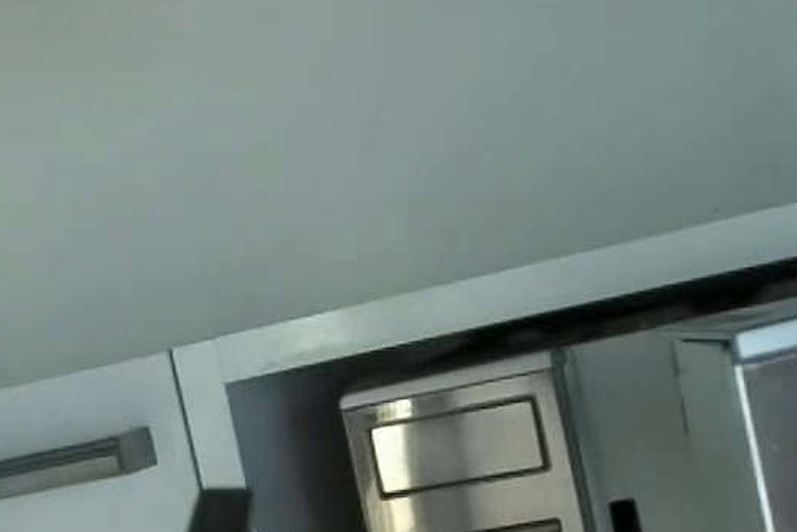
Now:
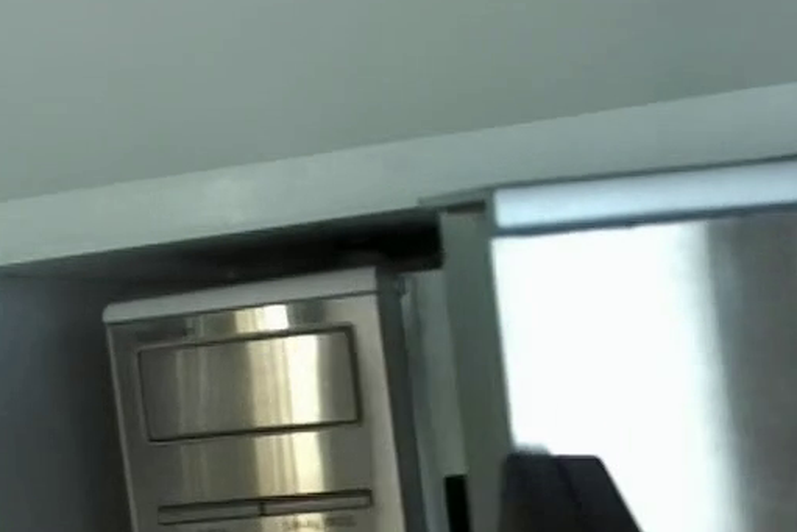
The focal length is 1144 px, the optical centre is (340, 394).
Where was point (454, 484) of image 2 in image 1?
[620, 507]
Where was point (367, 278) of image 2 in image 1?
[544, 359]
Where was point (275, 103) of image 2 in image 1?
[400, 184]
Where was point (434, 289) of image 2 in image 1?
[588, 357]
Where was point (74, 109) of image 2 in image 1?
[226, 206]
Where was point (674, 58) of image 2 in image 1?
[748, 110]
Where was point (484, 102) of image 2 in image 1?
[583, 164]
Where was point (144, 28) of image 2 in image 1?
[280, 131]
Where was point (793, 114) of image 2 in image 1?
out of view
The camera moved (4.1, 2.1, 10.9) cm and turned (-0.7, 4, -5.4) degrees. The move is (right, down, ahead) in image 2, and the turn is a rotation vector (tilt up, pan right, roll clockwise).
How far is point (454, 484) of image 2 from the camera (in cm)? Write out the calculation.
In image 1: (620, 507)
Lens distortion: small
Corrected for the turn = (620, 507) rotated by (0.7, -4, 5.4) degrees = (525, 513)
Disparity in x = 525 − 454 = 71 px
Pixels from centre = 525 − 340 = 185 px
Depth = (focal length × move right − pixels from centre × move ahead) ÷ disparity = (1144 × 4.1 − 185 × 10.9) ÷ 71 = (4690.4 − 2016.5) ÷ 71 = 2673.9 ÷ 71 = 37.7 cm
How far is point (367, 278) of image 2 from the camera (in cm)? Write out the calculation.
In image 1: (544, 359)
Lens distortion: small
Corrected for the turn = (544, 359) rotated by (0.7, -4, 5.4) degrees = (466, 361)
Disparity in x = 466 − 367 = 99 px
Pixels from centre = 466 − 340 = 126 px
Depth = (focal length × move right − pixels from centre × move ahead) ÷ disparity = (1144 × 4.1 − 126 × 10.9) ÷ 99 = (4690.4 − 1373.4) ÷ 99 = 3317 ÷ 99 = 33.5 cm
